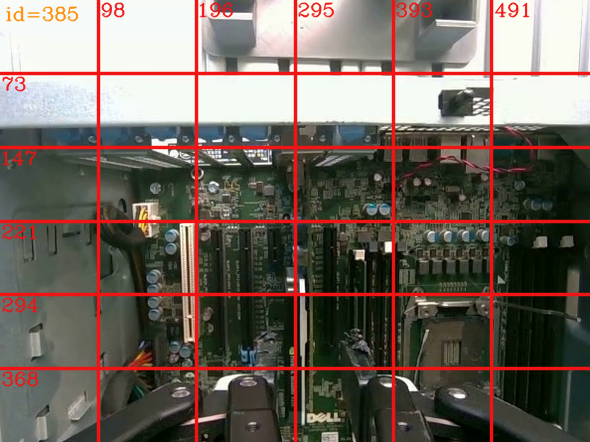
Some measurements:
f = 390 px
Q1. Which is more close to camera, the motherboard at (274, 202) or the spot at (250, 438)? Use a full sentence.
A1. Between the spot at (250, 438) and the motherboard at (274, 202), the nearer to the camera turns out to be the spot at (250, 438).

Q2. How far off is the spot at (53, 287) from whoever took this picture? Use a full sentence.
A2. In camera coordinates, the spot at (53, 287) has a depth of 18.2 centimetres.

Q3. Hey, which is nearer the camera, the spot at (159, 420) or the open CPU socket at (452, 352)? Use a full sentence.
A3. In the comparison between the spot at (159, 420) and the open CPU socket at (452, 352), the closer to the camera is the spot at (159, 420).

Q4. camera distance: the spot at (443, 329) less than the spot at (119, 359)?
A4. No.

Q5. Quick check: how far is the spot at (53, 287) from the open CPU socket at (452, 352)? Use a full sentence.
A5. The 3D distance between the spot at (53, 287) and the open CPU socket at (452, 352) comes to 27.4 centimetres.

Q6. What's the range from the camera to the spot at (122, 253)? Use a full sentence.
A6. The distance from the camera to the spot at (122, 253) comes out to 26.5 centimetres.

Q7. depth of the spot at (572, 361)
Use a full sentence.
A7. The distance from the camera to the spot at (572, 361) is 29.8 centimetres.

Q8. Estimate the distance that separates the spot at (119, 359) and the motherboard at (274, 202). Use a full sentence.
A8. The segment joining the spot at (119, 359) and the motherboard at (274, 202) has a length of 15.0 centimetres.

